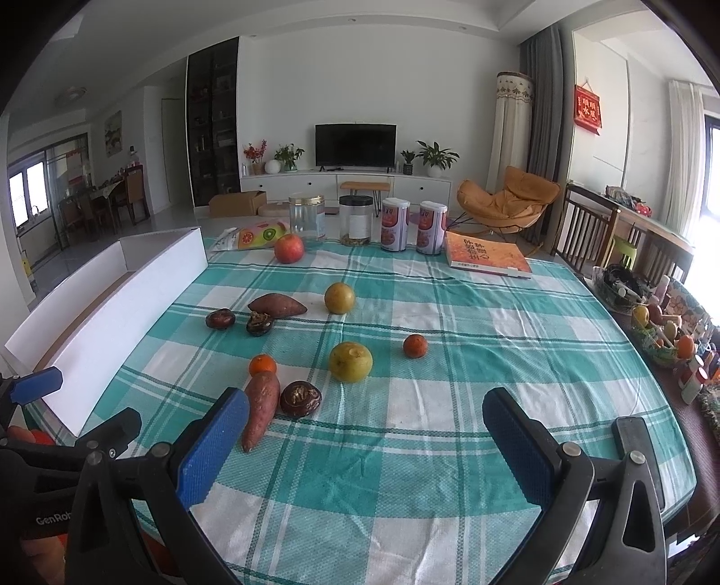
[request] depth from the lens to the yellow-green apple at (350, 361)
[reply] Approx. 30.3 cm.
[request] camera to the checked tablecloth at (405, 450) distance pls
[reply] Approx. 25.2 cm.
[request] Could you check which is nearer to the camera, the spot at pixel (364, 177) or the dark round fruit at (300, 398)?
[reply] The dark round fruit at (300, 398).
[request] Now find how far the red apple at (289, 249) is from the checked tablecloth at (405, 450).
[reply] Approx. 46.1 cm.
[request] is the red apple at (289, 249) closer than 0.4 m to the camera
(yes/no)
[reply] No.
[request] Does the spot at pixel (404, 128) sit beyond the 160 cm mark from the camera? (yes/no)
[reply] Yes.
